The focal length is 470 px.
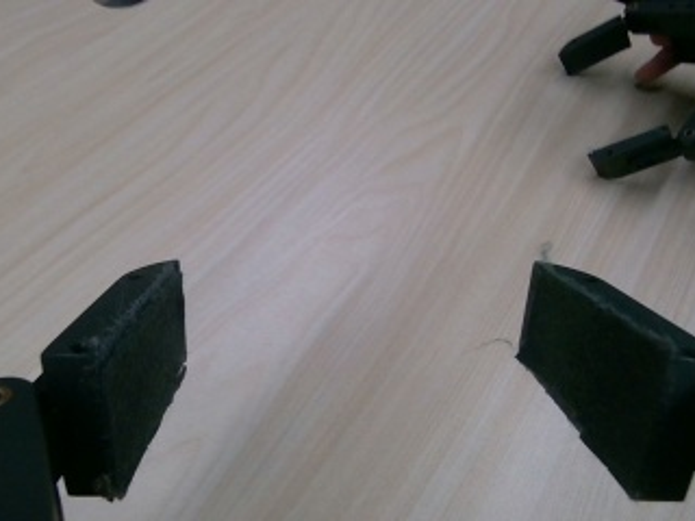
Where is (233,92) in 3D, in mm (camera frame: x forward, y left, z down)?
(308, 76, -112)

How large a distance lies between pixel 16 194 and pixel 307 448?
0.21m

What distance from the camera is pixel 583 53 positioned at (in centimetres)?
33.6

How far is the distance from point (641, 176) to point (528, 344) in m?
0.26

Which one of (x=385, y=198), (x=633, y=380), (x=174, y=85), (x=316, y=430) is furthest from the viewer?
(x=174, y=85)

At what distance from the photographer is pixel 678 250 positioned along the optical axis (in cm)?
28.0

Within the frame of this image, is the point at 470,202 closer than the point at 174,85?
Yes

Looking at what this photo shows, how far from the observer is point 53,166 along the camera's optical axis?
0.27 metres

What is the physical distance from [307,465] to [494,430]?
86 mm

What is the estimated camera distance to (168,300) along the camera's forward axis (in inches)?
3.44

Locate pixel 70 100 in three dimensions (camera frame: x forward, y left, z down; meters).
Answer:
(0.292, 0.180, -0.104)

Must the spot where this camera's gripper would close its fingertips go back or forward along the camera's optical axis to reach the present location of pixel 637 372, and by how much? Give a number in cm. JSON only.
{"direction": "back", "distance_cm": 4.1}

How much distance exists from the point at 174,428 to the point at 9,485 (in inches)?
6.59

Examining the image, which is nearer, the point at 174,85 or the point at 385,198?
the point at 385,198

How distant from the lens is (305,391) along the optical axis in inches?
8.51

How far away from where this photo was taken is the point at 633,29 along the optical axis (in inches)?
12.61

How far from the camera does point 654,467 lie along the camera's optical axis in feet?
0.23

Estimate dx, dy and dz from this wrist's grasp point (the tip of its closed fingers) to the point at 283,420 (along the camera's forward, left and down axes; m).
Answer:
(0.095, 0.030, 0.064)

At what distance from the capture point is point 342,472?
201mm

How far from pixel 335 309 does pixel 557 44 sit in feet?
0.92

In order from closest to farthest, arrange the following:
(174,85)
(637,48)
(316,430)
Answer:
1. (316,430)
2. (174,85)
3. (637,48)

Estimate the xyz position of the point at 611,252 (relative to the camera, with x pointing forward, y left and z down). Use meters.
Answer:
(0.274, -0.147, -0.004)

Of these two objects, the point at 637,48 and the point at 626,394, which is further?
the point at 637,48

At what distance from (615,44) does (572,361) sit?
1.081ft

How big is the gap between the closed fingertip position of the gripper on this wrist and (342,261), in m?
0.14

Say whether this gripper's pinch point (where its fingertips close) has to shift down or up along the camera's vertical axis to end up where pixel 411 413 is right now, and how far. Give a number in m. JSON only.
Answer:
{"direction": "down", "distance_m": 0.062}

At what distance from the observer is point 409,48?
0.35 metres
